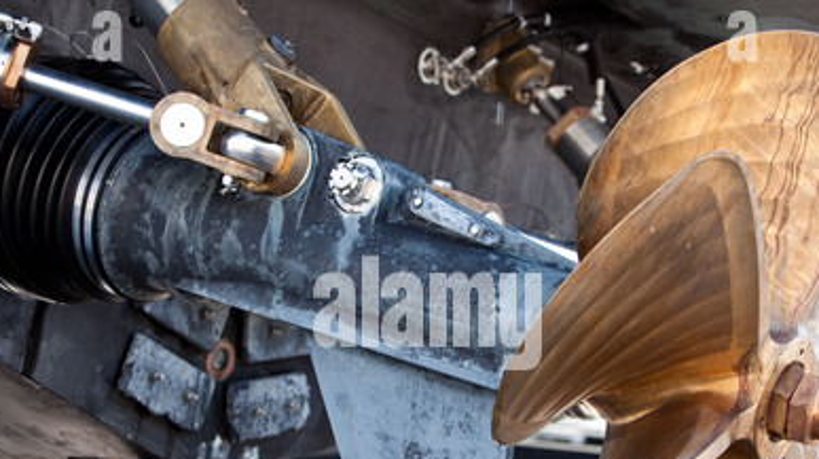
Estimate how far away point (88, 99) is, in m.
2.139
